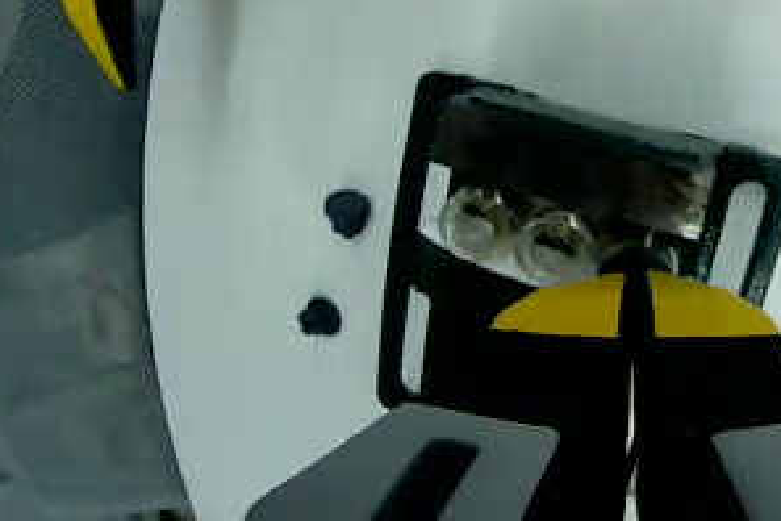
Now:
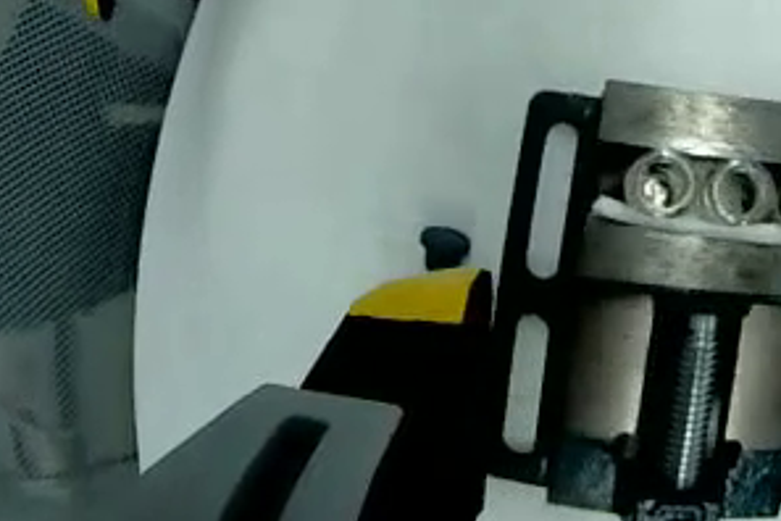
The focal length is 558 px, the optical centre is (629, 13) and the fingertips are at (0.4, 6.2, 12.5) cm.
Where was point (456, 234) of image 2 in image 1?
[361, 199]
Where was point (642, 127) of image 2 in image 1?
[474, 157]
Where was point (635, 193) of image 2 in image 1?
[447, 224]
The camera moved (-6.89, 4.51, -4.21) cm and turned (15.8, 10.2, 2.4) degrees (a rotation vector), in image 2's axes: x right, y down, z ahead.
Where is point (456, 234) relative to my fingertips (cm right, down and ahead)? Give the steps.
In image 1: (361, 199)
Lens distortion: too large to triangulate
Depth by eye ≈ 18.3 cm
Right of the camera ≈ -6.2 cm
Down from the camera ≈ 7.9 cm
Offset = (right, down, depth) − fingertips = (-6.2, 7.9, 18.3) − (0.4, 6.2, 12.5) = (-6.6, 1.7, 5.8) cm
Between the fingers? no
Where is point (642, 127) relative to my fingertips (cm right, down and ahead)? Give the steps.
In image 1: (474, 157)
Lens distortion: small
Without the rotation = (474, 157) rotated by (-15.8, -10.2, -2.4) degrees = (342, 369)
Shift in x = 342 − 642 = -300 px
Pixels from centre = 342 − 629 = -287 px
Depth = (focal length × move right − pixels from centre × move ahead) ÷ shift = (558 × (-6.89) − (-287) × (-4.21)) ÷ (-300) = (-3844.62 − 1208.27) ÷ (-300) = -5052.89 ÷ (-300) = 16.8 cm
Right of the camera = (x − centre x) × depth ÷ focal length = (642 − 629) × 16.8 ÷ 558 = 0.4 cm
Down from the camera = (y − centre y) × depth ÷ focal length = (127 − 13) × 16.8 ÷ 558 = 3.4 cm
Offset = (right, down, depth) − fingertips = (0.4, 3.4, 16.8) − (0.4, 6.2, 12.5) = (0.0, -2.8, 4.3) cm
Between the fingers? no
